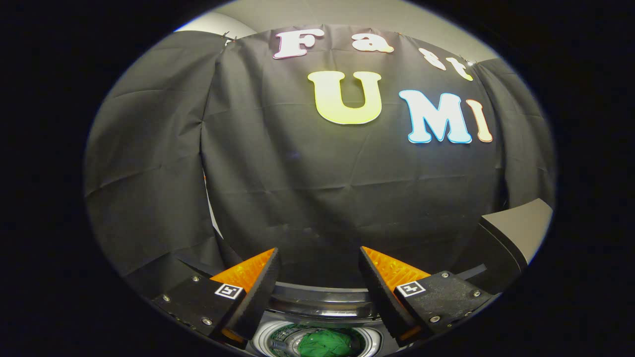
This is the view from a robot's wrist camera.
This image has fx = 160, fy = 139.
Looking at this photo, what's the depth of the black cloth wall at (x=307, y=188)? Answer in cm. Somewhere near 61.3 cm.
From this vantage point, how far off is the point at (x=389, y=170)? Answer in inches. About 24.2 in.
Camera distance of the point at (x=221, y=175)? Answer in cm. 53.8 cm.
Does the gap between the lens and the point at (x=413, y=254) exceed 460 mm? Yes
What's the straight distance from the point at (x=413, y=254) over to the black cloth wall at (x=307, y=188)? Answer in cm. That's roughly 66.4 cm.
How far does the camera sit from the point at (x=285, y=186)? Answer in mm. About 608 mm.
